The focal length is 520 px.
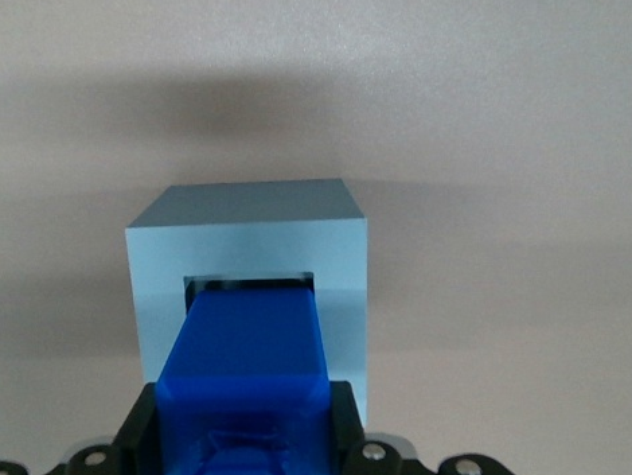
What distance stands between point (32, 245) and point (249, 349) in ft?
0.588

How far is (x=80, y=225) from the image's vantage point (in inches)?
10.56

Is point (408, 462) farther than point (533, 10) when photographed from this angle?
No

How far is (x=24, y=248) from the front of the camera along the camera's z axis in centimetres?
26.9

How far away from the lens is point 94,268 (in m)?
0.276

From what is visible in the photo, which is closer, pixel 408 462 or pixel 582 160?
pixel 408 462

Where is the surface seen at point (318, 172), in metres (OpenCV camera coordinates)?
(0.001, -0.034, 0.270)

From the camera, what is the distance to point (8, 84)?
0.245 m

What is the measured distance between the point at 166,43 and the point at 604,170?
0.775 feet

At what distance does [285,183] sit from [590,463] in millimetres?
260

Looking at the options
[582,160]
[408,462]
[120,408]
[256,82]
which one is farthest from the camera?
[120,408]

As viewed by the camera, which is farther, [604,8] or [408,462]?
[604,8]

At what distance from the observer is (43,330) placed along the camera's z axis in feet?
0.932

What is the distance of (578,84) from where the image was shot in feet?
0.876

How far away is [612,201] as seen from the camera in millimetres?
287

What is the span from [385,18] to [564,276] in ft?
0.564

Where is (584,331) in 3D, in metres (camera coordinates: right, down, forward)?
(0.154, 0.054, 0.308)

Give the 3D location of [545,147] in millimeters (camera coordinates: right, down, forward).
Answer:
(119, -47, 275)

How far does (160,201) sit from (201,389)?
12.3 cm

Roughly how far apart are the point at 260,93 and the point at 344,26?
5.3cm

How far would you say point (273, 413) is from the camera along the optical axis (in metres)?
0.134

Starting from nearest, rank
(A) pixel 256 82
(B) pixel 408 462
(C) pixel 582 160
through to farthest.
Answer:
1. (B) pixel 408 462
2. (A) pixel 256 82
3. (C) pixel 582 160

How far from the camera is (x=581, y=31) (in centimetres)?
25.9
